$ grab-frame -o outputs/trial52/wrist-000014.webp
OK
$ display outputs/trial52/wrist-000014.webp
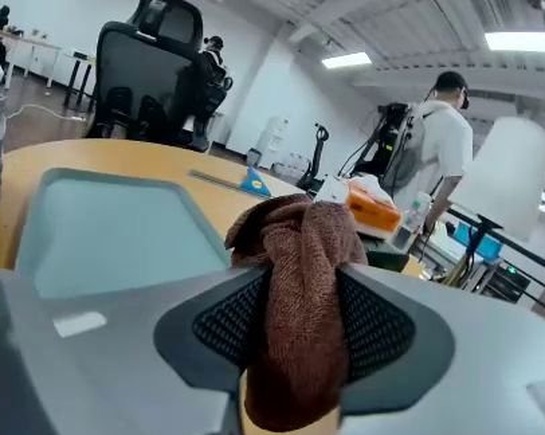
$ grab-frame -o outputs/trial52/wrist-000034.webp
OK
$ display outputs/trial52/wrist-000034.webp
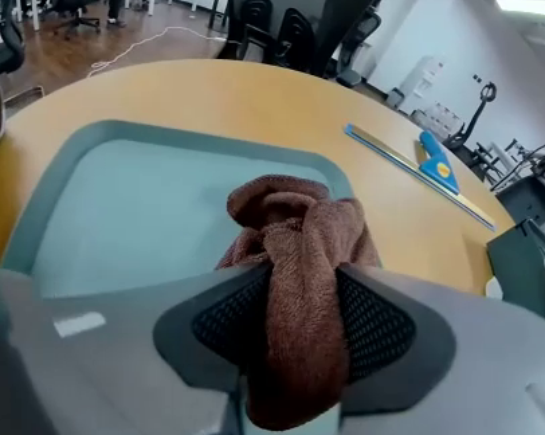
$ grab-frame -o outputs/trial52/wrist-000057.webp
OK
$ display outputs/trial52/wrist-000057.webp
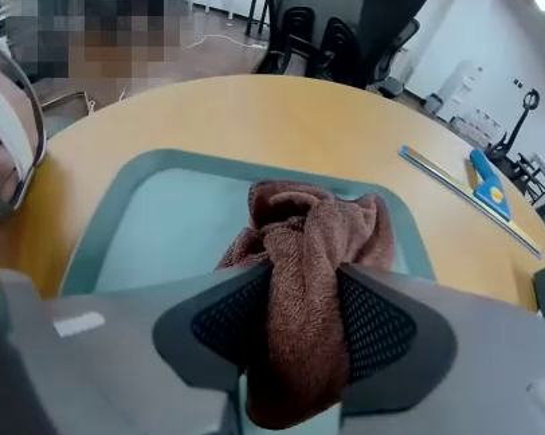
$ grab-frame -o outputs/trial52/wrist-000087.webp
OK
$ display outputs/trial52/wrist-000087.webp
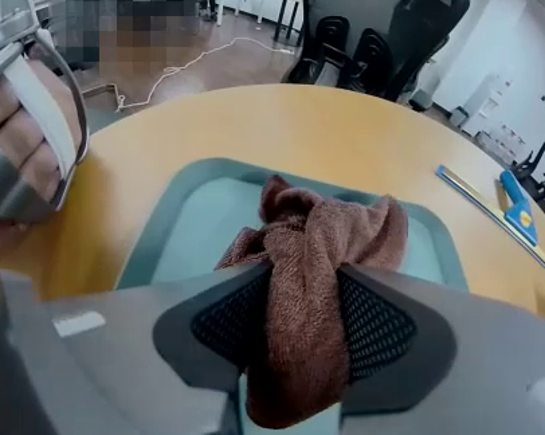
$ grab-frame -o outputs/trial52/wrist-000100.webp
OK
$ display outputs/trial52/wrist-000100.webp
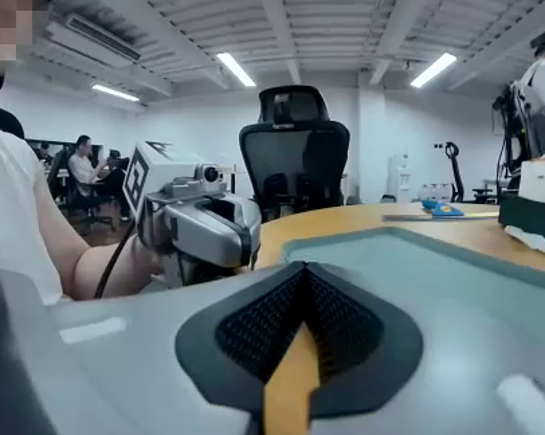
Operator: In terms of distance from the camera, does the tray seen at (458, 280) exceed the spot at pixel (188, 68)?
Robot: No
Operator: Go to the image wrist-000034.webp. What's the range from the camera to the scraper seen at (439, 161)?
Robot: 259 mm
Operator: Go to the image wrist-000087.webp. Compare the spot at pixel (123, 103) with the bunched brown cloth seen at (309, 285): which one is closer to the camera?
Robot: The bunched brown cloth seen at (309, 285)
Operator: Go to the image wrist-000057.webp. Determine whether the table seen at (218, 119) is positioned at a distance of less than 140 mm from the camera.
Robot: No
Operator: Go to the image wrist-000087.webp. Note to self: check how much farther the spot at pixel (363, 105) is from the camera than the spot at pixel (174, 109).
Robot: 86 mm
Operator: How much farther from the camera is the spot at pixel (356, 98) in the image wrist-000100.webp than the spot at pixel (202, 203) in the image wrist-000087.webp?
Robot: 3265 mm
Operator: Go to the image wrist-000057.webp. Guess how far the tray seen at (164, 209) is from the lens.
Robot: 143 mm
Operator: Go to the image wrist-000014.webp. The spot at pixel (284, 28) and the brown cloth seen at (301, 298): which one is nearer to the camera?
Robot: The brown cloth seen at (301, 298)
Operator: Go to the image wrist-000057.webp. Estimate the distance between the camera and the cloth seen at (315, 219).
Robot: 113 mm
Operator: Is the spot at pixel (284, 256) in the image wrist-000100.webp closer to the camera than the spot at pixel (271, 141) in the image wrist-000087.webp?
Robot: No
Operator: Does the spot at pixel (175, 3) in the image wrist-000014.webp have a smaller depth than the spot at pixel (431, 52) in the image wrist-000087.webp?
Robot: No
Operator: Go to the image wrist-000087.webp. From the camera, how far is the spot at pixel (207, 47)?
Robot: 1967 mm
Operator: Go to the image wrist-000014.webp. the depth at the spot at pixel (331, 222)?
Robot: 110 mm
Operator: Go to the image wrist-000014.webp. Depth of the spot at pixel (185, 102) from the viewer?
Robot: 688 mm
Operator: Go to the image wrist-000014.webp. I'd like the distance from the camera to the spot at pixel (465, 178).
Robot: 257 mm
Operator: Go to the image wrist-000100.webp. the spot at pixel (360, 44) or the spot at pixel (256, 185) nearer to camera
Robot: The spot at pixel (256, 185)
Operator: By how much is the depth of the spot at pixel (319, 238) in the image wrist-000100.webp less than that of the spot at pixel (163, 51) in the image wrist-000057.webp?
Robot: 1397 mm
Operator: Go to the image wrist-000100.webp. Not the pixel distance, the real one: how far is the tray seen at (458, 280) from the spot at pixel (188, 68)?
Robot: 4795 mm
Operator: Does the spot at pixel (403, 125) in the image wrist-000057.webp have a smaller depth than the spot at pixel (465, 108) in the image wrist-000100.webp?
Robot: Yes
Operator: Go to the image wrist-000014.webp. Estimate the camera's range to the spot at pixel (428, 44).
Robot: 1597 mm
